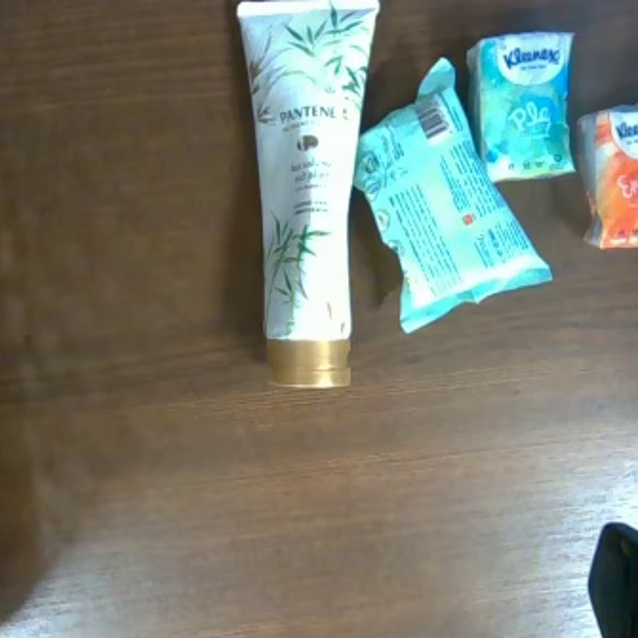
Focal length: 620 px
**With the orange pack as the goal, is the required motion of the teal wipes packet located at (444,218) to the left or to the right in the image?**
right

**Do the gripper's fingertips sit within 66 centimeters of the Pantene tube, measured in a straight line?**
yes

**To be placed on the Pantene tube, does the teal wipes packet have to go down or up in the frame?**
up

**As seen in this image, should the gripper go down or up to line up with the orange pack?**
up

